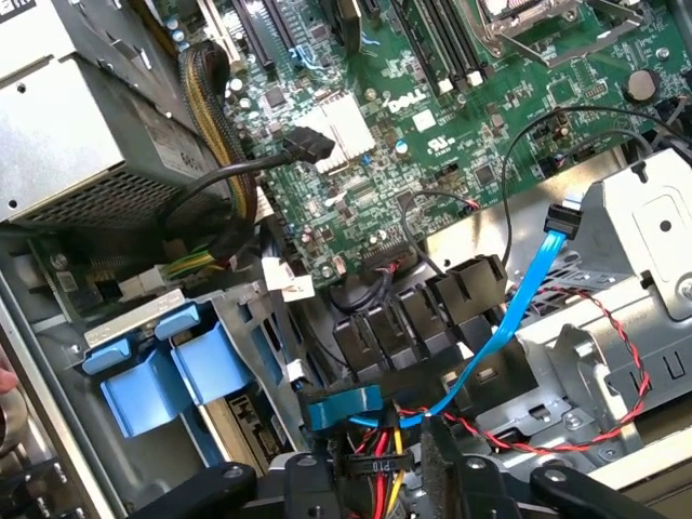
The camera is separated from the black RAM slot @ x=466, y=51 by 28.6 centimeters.
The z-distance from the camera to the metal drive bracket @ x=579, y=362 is 18.8 centimeters.
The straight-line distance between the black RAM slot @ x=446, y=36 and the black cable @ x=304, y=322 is 20.4 centimeters.
